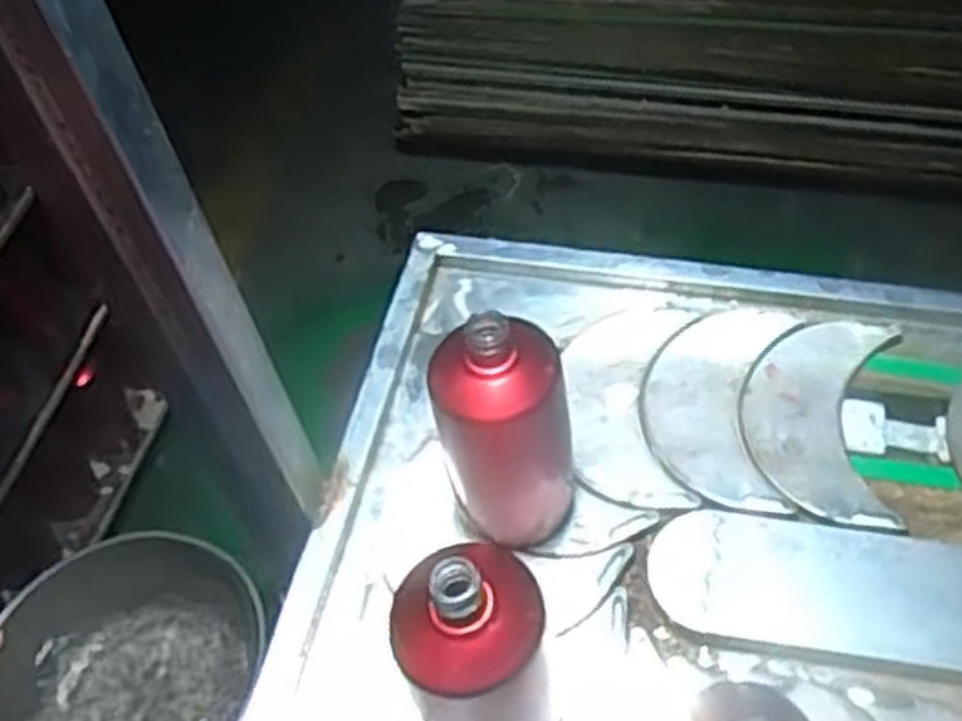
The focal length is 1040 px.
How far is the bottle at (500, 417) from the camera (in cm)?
67.5
